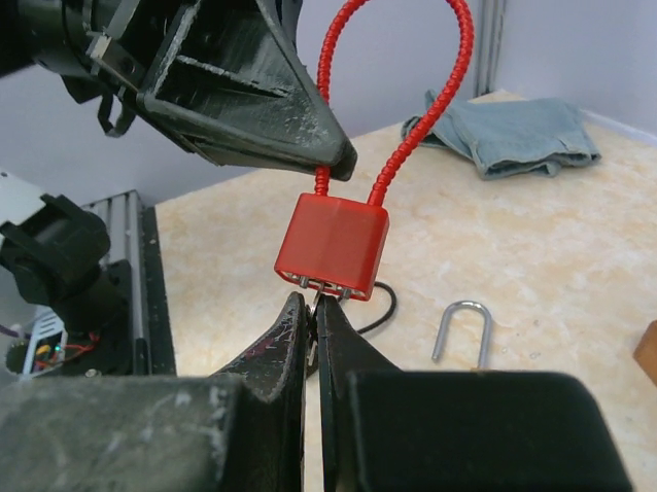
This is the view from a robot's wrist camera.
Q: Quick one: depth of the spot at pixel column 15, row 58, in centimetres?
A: about 22.7 cm
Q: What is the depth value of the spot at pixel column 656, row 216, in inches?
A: about 18.4 in
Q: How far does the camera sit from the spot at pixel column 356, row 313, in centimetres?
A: about 42.7 cm
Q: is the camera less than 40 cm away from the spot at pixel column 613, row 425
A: yes
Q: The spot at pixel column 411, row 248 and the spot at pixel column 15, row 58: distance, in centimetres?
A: about 39.8 cm
